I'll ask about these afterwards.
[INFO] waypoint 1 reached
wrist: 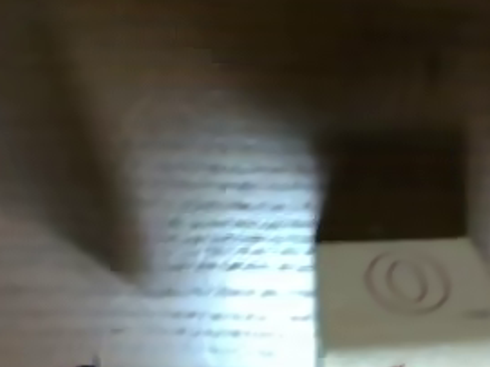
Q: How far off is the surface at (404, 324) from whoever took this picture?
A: 9 centimeters.
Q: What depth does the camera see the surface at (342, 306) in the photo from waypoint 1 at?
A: 9 centimeters.
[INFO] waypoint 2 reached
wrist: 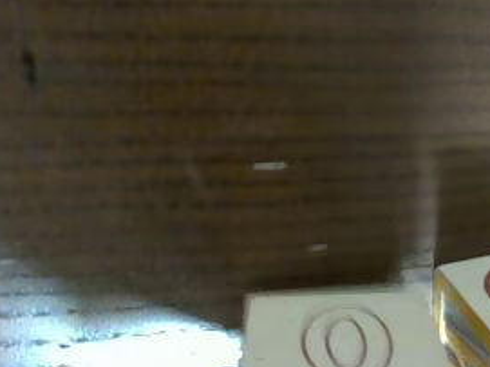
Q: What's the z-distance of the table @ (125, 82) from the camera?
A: 9 centimeters.
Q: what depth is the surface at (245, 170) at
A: 10 centimeters.
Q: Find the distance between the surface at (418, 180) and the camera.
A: 10 centimeters.
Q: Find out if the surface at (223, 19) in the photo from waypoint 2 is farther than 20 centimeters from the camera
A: No.
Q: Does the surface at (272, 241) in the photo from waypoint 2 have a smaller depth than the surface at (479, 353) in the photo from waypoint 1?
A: No.
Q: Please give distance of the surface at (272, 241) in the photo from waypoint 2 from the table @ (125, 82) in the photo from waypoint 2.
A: 4 centimeters.
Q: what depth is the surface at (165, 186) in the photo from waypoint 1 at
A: 11 centimeters.
